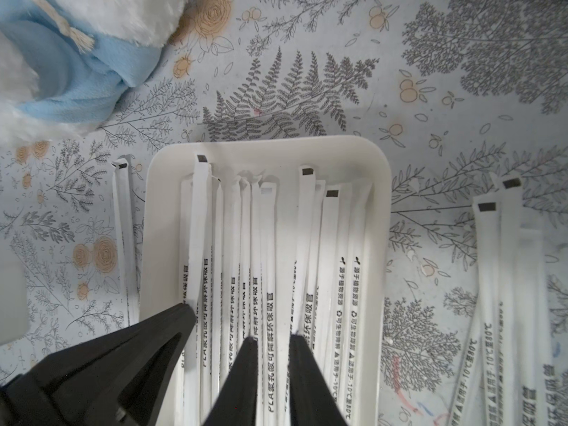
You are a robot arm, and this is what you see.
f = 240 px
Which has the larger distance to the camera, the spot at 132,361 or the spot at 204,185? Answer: the spot at 204,185
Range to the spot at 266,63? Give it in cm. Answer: approx. 21.0 centimeters
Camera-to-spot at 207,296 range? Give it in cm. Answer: approx. 21.5 centimeters
